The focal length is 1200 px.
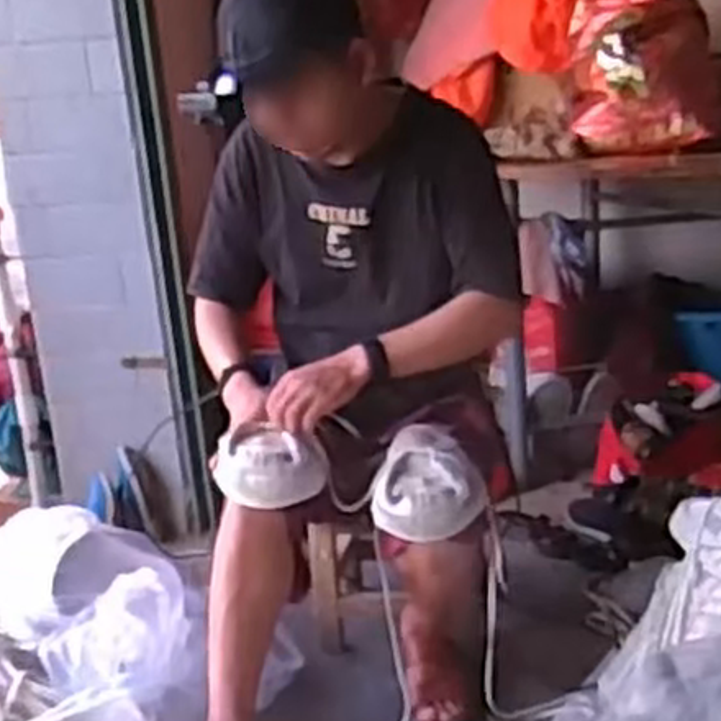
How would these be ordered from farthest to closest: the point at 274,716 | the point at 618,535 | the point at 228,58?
1. the point at 618,535
2. the point at 274,716
3. the point at 228,58

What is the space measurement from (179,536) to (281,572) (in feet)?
3.762

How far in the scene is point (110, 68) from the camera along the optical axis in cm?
260.3

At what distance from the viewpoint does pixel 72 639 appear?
1.762 m

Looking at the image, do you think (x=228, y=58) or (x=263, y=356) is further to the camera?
(x=263, y=356)

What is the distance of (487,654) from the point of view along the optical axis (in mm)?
1844

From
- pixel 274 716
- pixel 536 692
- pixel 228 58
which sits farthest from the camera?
pixel 536 692

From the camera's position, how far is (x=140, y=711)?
1.632 meters

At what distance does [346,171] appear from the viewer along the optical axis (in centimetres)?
181.3

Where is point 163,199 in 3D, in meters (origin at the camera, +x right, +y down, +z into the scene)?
(-0.426, -0.345, 2.686)

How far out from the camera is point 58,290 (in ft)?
8.972

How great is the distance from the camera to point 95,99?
261.6cm

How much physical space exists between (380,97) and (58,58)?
3.535 feet

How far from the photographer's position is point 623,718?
1466mm

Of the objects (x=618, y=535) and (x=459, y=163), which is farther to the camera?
(x=618, y=535)

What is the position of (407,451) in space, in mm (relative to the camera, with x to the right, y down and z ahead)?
(67, 130, 1698)

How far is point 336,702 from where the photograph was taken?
193.8 cm

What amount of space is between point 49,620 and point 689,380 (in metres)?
1.659

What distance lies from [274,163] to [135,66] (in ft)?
2.916

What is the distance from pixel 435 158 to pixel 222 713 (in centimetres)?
85.0

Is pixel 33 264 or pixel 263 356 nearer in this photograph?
pixel 263 356

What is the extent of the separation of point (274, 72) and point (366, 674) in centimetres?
101.0

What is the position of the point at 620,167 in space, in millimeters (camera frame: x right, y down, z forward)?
(501, -367, 2330)
